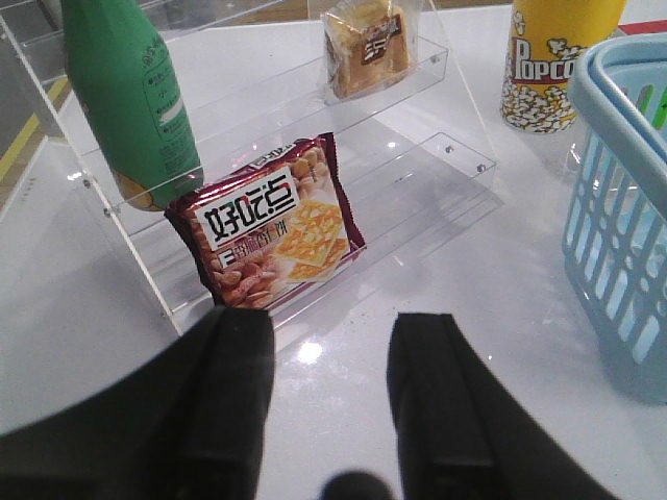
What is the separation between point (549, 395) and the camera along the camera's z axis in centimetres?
38.1

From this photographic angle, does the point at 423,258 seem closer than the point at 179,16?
No

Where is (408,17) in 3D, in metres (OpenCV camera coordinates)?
(0.067, -0.191, 0.467)

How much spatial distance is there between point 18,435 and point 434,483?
2.17 inches

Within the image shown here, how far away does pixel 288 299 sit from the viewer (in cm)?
43.1

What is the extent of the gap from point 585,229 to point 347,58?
24.4 centimetres

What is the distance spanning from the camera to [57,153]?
63.1 centimetres

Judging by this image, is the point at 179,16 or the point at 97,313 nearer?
the point at 179,16

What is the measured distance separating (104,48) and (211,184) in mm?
112

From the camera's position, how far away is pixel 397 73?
19.07 inches

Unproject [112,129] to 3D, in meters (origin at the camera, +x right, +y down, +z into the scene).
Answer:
(-0.149, -0.065, 0.344)

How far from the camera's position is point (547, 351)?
0.406 metres

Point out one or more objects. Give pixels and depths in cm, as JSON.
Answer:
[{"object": "yellow popcorn cup", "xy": [549, 63], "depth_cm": 53.8}]

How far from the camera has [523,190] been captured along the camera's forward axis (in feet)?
1.775

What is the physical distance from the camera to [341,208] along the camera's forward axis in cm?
43.9

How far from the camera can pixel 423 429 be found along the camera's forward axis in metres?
0.075

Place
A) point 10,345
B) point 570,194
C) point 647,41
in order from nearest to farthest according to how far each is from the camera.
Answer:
1. point 647,41
2. point 10,345
3. point 570,194

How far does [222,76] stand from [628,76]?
0.542m
